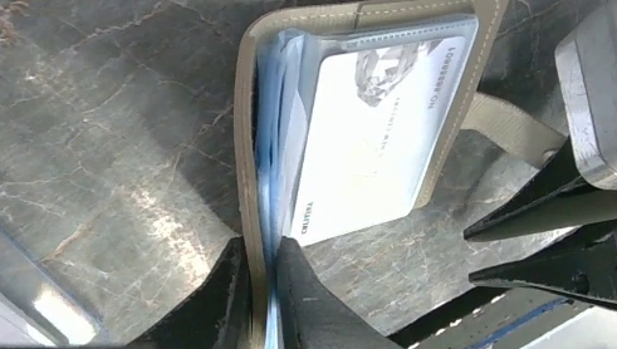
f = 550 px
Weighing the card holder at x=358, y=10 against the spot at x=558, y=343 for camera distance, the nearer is the card holder at x=358, y=10.
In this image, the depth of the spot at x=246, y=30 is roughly 15.8 cm.
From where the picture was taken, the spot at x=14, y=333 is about 19.3 cm away.
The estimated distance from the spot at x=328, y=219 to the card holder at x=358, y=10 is 8.6 cm.
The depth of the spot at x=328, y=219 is 22.0 cm.
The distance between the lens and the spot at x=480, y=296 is 37.2 cm.
